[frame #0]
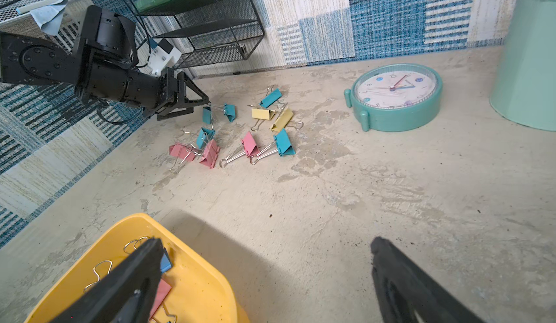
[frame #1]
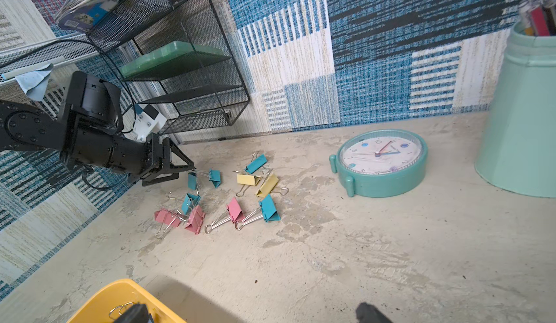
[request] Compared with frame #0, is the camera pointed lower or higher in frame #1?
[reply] Higher.
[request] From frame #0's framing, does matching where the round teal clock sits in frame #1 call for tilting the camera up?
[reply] Yes.
